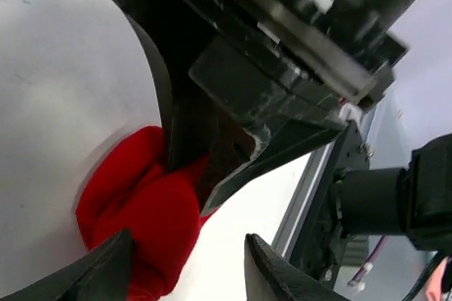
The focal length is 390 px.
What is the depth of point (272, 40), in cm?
8.2
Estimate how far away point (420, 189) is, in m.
0.303
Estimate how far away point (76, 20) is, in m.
0.180
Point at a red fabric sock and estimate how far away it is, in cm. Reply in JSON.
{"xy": [132, 194], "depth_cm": 18.0}
